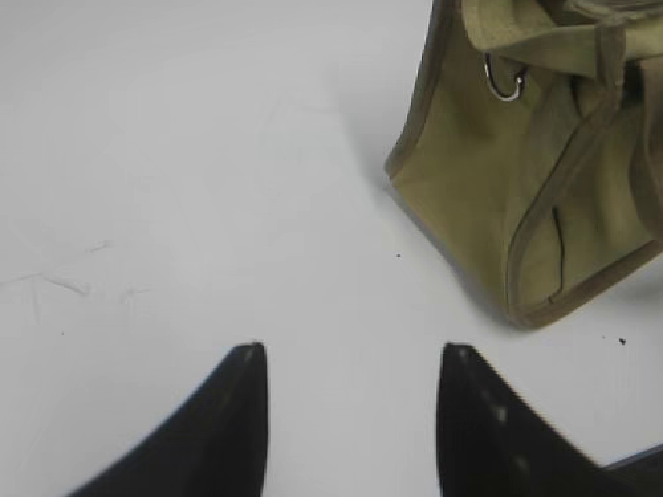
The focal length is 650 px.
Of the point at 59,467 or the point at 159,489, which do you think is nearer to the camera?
the point at 159,489

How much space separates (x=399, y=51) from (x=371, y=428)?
0.839ft

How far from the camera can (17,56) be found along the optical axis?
41.4 centimetres

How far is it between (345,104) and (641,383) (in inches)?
8.62

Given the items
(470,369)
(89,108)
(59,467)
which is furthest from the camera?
(89,108)

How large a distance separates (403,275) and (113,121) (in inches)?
7.57

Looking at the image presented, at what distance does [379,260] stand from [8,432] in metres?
0.173

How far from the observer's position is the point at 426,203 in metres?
0.347

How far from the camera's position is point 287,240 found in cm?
32.4

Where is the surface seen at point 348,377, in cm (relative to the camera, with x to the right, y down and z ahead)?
(0.7, 5.7, 29.3)

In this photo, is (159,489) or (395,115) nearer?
(159,489)

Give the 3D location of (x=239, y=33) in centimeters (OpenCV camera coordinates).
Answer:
(-6.2, -14.4, 43.2)

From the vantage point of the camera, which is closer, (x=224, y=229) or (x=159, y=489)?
(x=159, y=489)

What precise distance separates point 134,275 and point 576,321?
0.216 metres

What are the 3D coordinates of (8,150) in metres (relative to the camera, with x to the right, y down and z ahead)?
(-0.176, -0.054, 0.360)

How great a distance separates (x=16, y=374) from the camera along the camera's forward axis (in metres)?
0.277

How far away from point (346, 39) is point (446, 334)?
0.228 metres

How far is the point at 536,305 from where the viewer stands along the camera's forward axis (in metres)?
0.314

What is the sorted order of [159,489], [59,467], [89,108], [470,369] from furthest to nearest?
[89,108] → [59,467] → [470,369] → [159,489]

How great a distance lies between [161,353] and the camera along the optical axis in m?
0.286

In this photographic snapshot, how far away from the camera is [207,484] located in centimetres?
7.6

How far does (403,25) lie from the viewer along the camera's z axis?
44.6 centimetres

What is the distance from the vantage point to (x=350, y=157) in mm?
362
